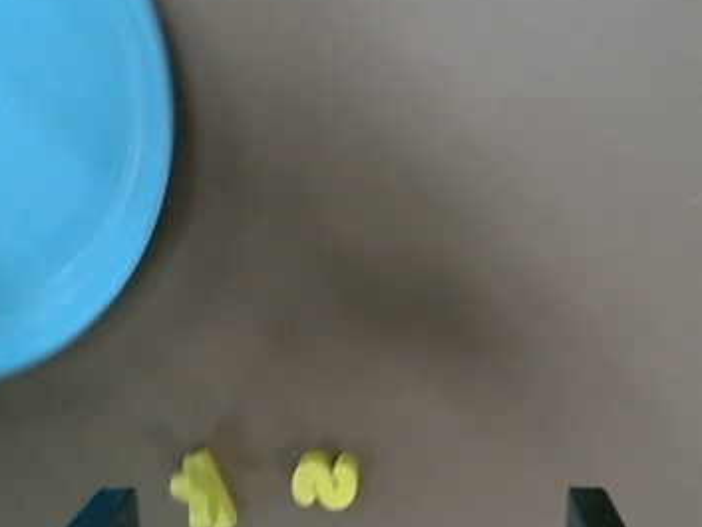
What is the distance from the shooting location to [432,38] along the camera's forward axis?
255mm

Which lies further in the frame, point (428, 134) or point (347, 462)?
point (347, 462)

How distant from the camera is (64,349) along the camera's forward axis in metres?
0.302

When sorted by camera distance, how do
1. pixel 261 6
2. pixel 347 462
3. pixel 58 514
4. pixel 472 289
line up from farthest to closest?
pixel 58 514
pixel 347 462
pixel 472 289
pixel 261 6

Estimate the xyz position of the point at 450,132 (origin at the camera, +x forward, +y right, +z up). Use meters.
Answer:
(0.263, 0.035, 0.046)

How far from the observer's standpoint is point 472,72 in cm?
25.7

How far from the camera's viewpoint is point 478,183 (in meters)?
0.268

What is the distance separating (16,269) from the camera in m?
0.289

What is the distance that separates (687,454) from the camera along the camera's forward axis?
0.289 metres

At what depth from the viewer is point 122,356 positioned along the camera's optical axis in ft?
0.986

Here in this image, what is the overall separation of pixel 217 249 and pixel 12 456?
4.83 inches

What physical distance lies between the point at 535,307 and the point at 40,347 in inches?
6.87

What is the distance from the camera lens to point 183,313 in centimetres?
29.3

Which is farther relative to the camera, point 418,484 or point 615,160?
point 418,484

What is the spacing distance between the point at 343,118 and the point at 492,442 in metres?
0.135

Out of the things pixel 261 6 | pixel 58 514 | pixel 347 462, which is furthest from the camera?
pixel 58 514

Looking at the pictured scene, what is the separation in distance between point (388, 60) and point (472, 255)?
0.245 feet

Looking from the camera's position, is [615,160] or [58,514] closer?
[615,160]

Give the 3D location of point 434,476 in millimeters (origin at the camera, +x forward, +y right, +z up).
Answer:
(302, 33, -82)

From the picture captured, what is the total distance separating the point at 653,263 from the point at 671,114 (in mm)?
53

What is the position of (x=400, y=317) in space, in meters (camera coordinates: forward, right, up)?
(0.285, 0.019, -0.019)

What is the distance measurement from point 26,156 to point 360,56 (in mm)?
123

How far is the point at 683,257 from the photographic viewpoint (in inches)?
10.53
